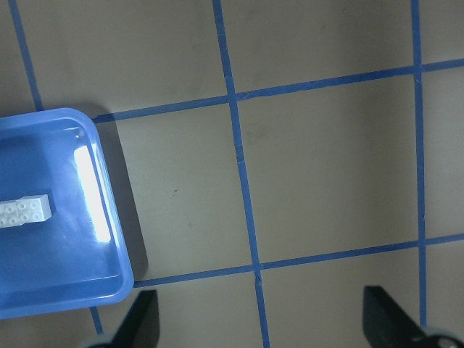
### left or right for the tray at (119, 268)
left

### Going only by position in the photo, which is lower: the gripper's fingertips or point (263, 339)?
point (263, 339)

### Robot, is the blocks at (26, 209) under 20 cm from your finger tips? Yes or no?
no

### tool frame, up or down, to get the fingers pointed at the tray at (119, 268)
down

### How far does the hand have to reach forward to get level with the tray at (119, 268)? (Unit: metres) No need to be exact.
0.31

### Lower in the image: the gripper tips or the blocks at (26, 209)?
the gripper tips

